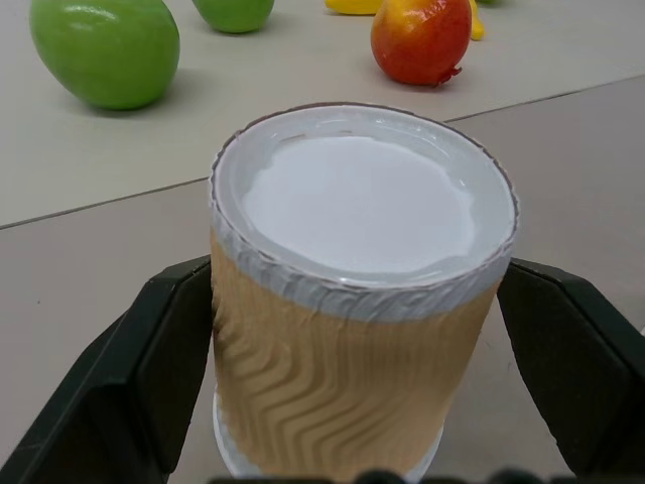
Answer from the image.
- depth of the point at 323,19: 15.8 inches.
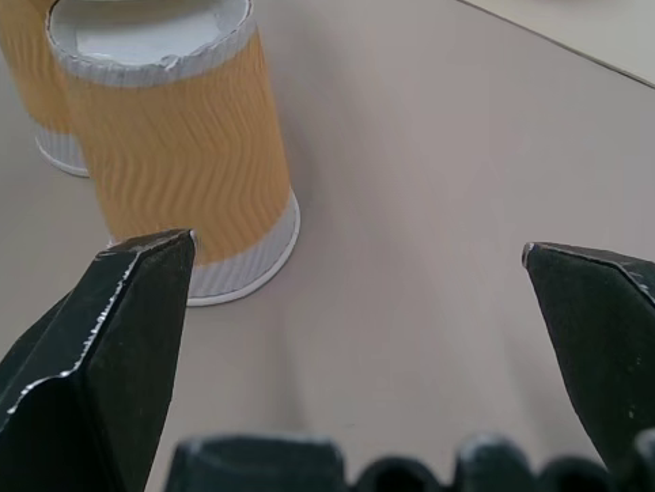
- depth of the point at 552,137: 9.1 inches.
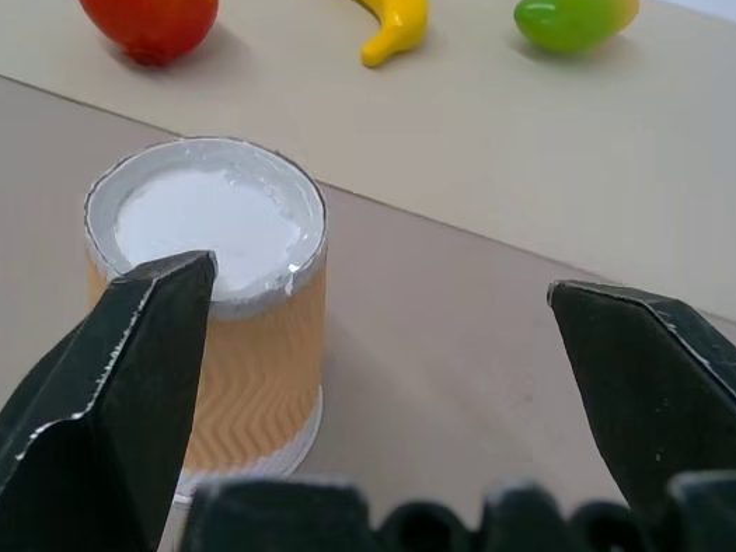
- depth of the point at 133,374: 2.5 inches.
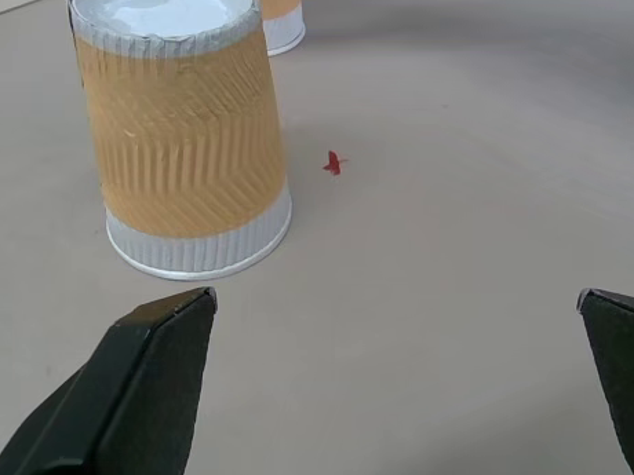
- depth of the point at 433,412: 6.9 inches.
